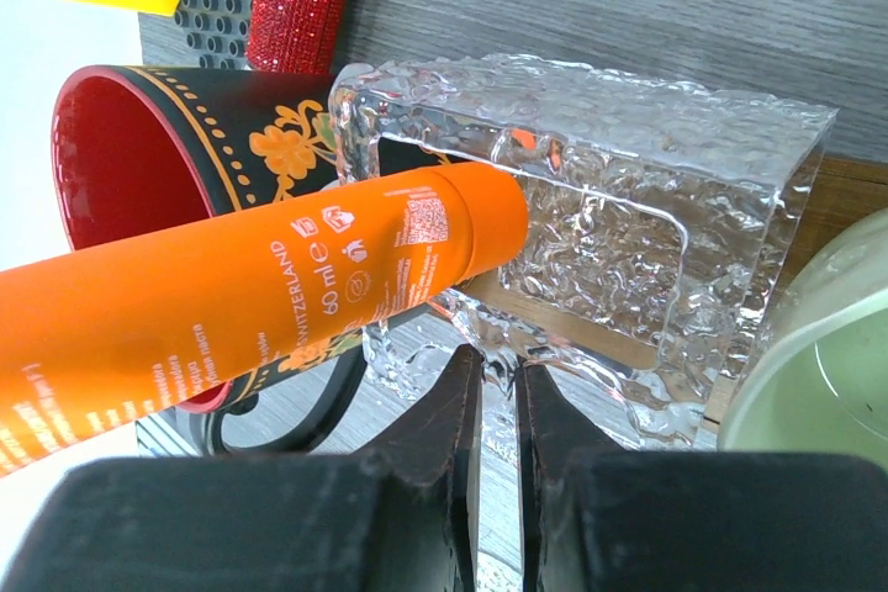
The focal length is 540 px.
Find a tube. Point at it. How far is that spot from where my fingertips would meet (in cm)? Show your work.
Where the fingertips would meet: pixel (499, 358), depth: about 14.9 cm
Tube: pixel (149, 315), depth: about 7.4 cm
Ahead = object depth - fingertip depth = 7.4 - 14.9 = -7.5 cm
Right of the fingertips: about -4.7 cm
Down from the fingertips: about -1.4 cm
Straight-line distance = sqrt(ahead^2 + right^2 + down^2) = sqrt((-7.5)^2 + (-4.7)^2 + (-1.4)^2) = 9.0 cm
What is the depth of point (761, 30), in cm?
17.2
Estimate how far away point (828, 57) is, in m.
0.165
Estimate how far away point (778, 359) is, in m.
0.087
